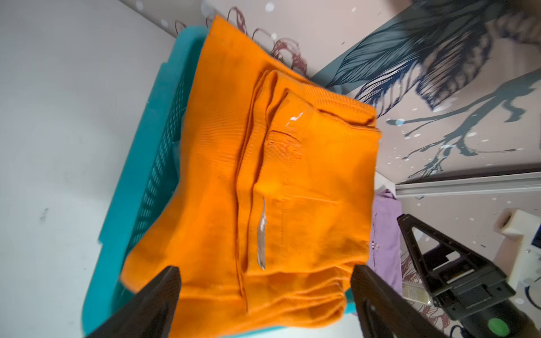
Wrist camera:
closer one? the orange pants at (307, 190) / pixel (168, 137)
pixel (168, 137)

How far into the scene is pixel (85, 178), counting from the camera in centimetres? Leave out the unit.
19.9

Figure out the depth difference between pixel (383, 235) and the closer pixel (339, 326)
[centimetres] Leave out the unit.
12.2

